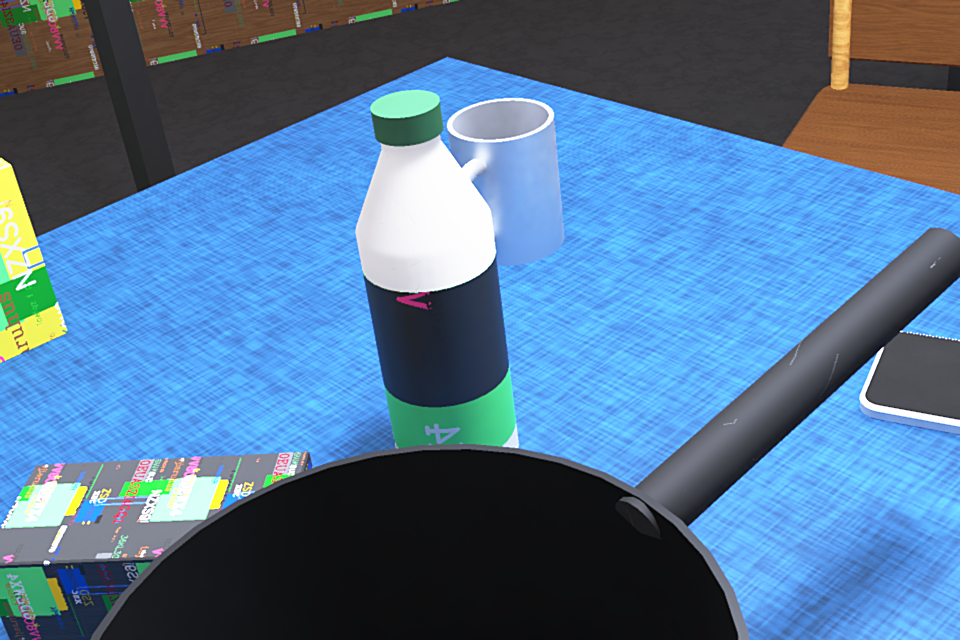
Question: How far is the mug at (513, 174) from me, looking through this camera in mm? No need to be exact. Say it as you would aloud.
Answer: Seven hundred fifty-five millimetres.

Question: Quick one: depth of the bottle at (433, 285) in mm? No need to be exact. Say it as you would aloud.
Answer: Five hundred forty-nine millimetres.

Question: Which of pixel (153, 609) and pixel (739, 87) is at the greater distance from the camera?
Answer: Pixel (739, 87).

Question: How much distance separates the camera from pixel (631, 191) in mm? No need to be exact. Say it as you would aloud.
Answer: Eight hundred fifty-six millimetres.

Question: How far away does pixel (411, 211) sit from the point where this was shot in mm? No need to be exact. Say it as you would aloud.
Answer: Five hundred thirty-nine millimetres.

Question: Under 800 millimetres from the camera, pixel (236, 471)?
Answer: Yes.

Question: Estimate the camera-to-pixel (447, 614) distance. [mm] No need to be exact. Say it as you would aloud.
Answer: Four hundred eighty-nine millimetres.

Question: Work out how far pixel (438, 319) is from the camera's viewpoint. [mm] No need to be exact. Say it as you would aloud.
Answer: Five hundred fifty-eight millimetres.

